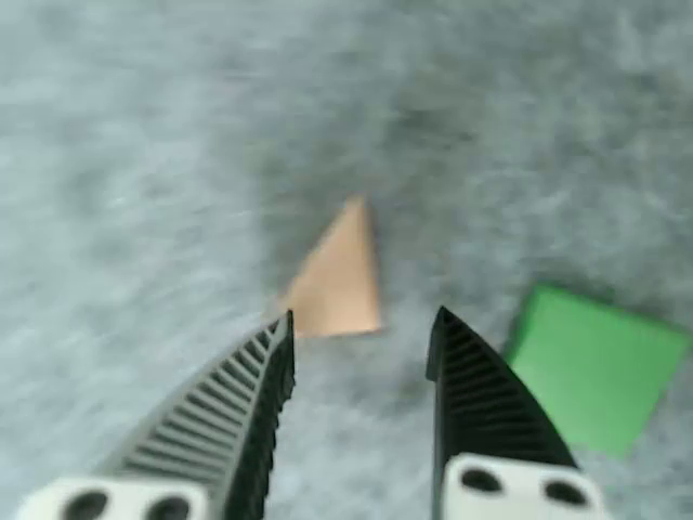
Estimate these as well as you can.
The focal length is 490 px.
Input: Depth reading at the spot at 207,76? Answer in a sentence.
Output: The distance between the lens and the spot at 207,76 is 12.3 cm.
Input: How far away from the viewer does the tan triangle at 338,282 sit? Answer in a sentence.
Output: The tan triangle at 338,282 lies at roughly 12.9 cm from the camera.
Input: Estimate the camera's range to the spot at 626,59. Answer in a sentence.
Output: Along the camera's viewing axis, the spot at 626,59 is 10.7 cm out.
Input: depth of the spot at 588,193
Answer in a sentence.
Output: Measured from the camera, the spot at 588,193 is 11.7 cm away.
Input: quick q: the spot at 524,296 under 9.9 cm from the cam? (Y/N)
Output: N
